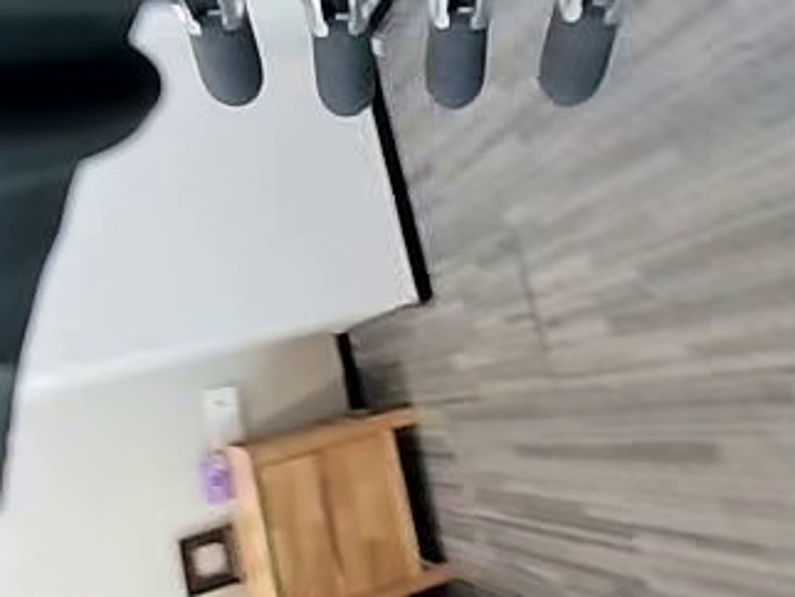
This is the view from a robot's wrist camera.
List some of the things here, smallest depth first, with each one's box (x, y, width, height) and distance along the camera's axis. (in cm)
1. dark picture frame: [178, 523, 61, 74], 166.5 cm
2. white wall outlet: [202, 387, 42, 64], 176.1 cm

